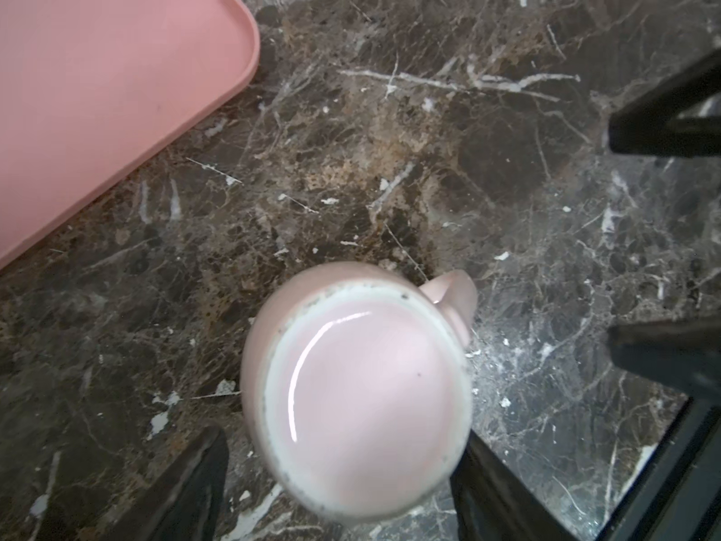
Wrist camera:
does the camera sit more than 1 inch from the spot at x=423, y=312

Yes.

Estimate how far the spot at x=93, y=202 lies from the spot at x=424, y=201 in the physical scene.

7.6 inches.

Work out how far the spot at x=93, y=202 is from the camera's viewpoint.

6.2 inches.

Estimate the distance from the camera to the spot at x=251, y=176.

6.9 inches.

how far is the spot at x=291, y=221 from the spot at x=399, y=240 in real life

2.6 inches.

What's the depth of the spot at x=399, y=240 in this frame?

7.4 inches.

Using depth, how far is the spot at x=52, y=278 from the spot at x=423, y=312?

7.7 inches.

